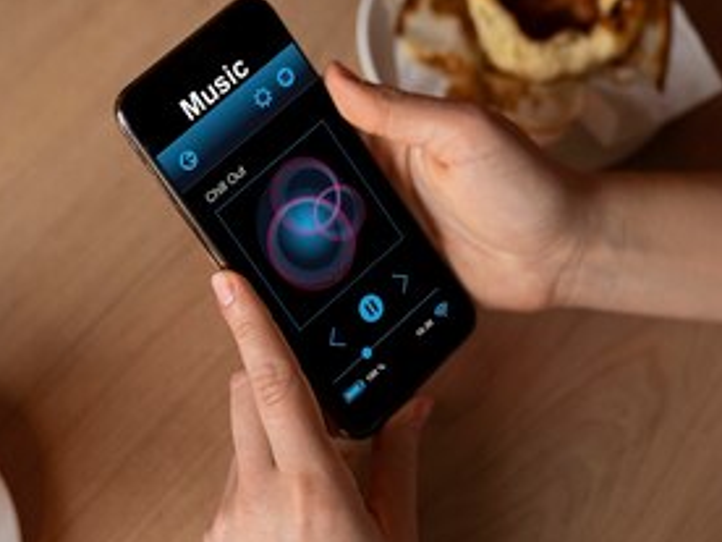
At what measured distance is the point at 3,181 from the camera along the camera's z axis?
2.15 ft

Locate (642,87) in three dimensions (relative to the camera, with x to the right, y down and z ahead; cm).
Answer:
(14, -9, 70)

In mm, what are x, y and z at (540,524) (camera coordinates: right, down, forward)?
(82, 116, 626)

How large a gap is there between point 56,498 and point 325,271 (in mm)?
158

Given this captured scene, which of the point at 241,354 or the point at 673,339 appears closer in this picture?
the point at 241,354

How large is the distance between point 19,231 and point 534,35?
10.7 inches

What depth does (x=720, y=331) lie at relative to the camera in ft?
2.23

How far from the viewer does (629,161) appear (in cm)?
72

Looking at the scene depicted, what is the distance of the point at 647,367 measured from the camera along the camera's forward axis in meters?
0.67

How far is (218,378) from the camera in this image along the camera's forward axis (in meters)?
0.63

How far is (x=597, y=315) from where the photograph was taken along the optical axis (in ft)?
2.22

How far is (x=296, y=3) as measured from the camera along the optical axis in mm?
713

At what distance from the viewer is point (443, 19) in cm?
69

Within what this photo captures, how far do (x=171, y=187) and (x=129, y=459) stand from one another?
0.43 feet

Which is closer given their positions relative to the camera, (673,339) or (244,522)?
(244,522)

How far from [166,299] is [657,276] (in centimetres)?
23

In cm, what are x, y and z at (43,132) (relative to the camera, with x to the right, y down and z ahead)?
(-16, -7, 67)

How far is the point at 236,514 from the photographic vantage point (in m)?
0.56

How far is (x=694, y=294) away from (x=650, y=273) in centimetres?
2

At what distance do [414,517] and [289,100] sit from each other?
0.62ft
